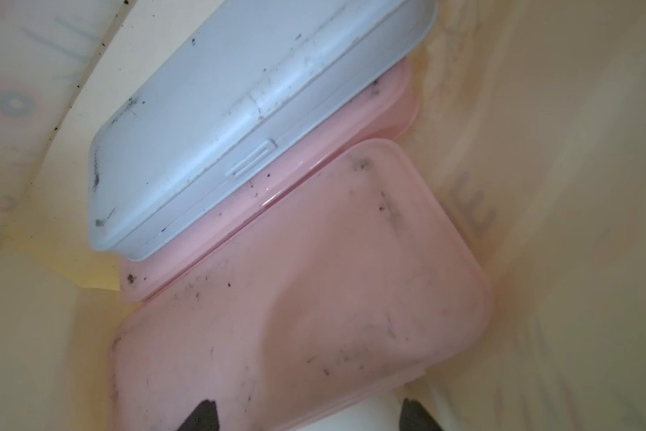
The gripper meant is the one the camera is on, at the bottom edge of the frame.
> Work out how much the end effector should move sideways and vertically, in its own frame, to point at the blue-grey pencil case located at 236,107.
left by 31 mm, up by 80 mm
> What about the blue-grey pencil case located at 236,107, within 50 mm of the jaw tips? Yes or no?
no
